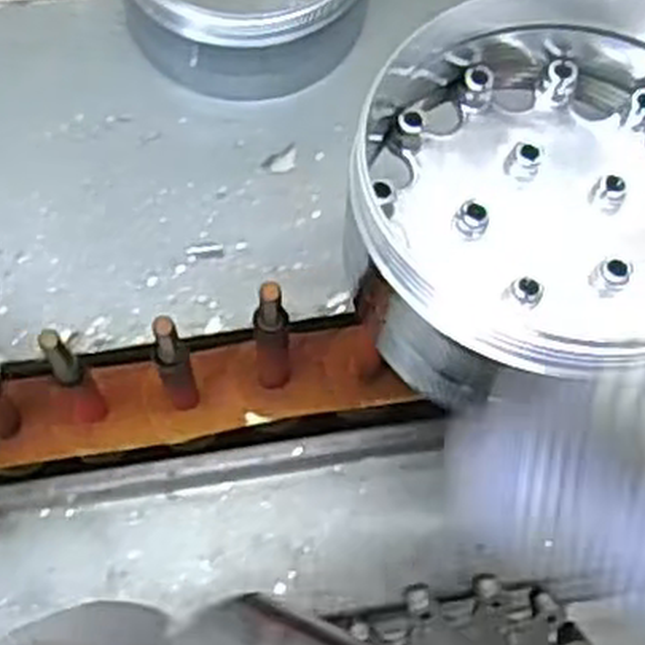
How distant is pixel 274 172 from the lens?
63.4cm

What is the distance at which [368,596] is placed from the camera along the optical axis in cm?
55.2

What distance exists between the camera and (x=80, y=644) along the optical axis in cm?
35.0

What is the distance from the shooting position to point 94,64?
647 millimetres

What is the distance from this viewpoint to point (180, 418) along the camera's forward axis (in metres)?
0.553

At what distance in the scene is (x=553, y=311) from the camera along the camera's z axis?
41.8 cm

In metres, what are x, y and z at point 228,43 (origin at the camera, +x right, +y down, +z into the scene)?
(-0.060, -0.176, 0.647)

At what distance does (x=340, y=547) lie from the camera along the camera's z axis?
0.558 meters

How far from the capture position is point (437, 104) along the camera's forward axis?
449mm

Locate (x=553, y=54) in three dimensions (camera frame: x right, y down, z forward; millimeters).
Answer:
(98, -114, 447)

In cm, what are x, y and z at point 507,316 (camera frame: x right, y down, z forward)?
(7.2, -0.3, 41.5)

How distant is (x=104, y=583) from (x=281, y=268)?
0.201 m

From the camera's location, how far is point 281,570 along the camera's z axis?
1.814 feet
